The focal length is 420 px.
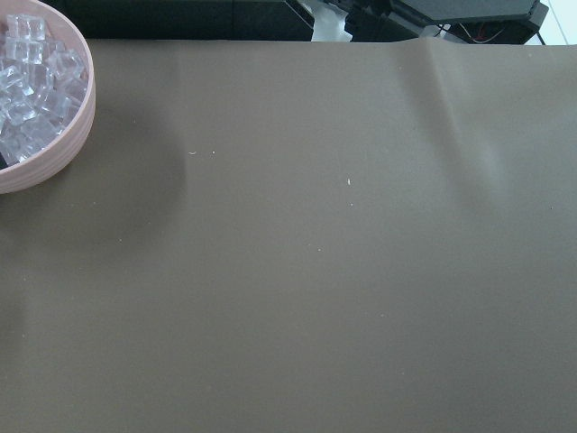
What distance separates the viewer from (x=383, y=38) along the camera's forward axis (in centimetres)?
61.2

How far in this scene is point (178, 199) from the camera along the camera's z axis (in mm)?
445

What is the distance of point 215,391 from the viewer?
1.261ft

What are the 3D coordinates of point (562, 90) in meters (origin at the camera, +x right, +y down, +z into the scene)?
(0.382, -0.180, 0.584)

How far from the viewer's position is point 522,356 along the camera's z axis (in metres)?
0.44

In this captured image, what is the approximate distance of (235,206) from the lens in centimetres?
45.2

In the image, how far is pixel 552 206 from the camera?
513 millimetres

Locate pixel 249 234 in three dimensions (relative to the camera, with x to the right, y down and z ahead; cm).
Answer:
(-4.2, 1.7, 44.3)

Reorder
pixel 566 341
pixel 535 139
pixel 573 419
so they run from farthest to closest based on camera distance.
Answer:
1. pixel 535 139
2. pixel 566 341
3. pixel 573 419

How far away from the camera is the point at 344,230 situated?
461 millimetres

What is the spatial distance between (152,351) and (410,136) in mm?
379

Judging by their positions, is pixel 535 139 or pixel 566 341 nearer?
pixel 566 341

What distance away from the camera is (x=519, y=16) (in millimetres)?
635

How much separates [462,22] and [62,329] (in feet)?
2.12

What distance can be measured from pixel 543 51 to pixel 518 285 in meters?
0.36

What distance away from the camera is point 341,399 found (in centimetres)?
39.8

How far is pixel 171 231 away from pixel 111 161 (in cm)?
10.4

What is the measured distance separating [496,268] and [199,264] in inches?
12.88

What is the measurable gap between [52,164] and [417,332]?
0.39m

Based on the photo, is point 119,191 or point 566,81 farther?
point 566,81

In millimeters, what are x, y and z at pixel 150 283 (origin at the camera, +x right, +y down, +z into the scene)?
(-136, 63, 410)

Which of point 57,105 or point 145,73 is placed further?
point 145,73

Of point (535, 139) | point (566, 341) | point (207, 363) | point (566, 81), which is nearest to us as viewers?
point (207, 363)
